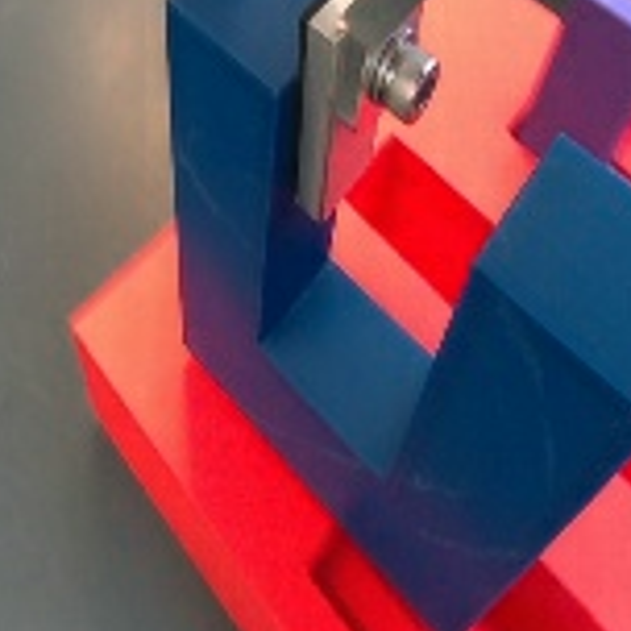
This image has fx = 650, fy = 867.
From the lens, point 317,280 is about 7.3 inches away.
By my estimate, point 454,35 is 11.3 inches from the camera.
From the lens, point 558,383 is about 4.3 inches away.
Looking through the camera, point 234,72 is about 4.8 inches away.
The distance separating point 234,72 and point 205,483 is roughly 4.0 inches.
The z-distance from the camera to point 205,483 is 7.6 inches.
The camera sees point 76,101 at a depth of 12.5 inches.
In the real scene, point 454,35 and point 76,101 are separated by 7.3 inches, point to point.
